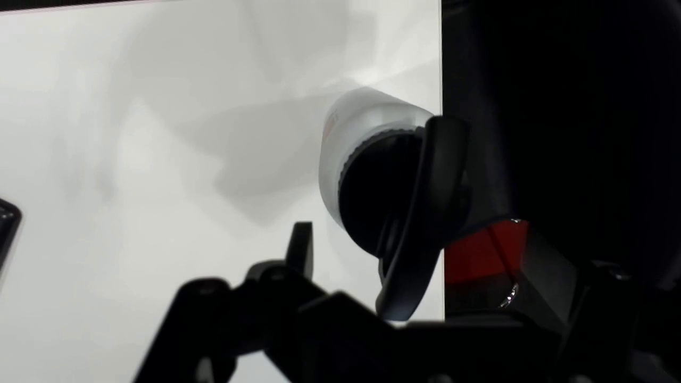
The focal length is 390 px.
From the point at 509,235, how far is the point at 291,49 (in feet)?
2.346

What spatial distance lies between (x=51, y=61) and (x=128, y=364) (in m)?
0.380

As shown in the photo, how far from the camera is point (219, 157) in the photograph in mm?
436

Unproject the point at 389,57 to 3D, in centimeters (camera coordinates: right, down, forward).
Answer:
(4.9, -14.3, 41.2)

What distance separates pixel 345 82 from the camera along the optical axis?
0.418 metres

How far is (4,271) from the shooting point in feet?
1.526

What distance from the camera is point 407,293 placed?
163mm

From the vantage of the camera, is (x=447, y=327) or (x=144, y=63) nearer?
(x=447, y=327)

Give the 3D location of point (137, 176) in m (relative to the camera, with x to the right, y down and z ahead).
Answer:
(-0.230, -0.019, 0.438)

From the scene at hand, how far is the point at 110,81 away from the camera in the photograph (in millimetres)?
406

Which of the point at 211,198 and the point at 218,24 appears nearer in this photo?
the point at 218,24

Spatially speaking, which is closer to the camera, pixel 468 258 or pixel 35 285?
pixel 35 285

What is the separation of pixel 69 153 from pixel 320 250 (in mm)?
298

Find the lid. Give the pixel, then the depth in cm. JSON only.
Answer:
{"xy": [375, 185], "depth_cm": 19.6}

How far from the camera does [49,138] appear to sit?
421mm

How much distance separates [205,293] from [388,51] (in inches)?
14.28

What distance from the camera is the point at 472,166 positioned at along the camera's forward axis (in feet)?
2.325

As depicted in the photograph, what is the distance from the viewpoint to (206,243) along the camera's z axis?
0.468 meters
